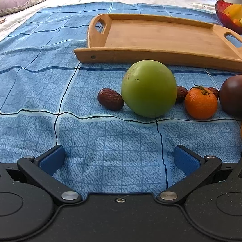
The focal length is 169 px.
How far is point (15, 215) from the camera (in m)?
0.04
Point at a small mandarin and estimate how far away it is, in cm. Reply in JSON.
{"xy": [201, 103], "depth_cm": 16.7}
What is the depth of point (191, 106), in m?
0.17
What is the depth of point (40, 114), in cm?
17.3
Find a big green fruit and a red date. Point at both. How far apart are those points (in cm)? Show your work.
Big green fruit: pixel (148, 88), depth ≈ 15.5 cm
Red date: pixel (110, 99), depth ≈ 18.2 cm
Difference in the image plane ≈ 3.8 cm
Depth difference = 18.2 − 15.5 = 2.7 cm
Straight-line distance = √(difference in the image plane² + depth difference²) = √(3.8² + 2.7²) = 4.7 cm
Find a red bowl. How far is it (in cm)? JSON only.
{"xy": [224, 15], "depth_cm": 46.0}
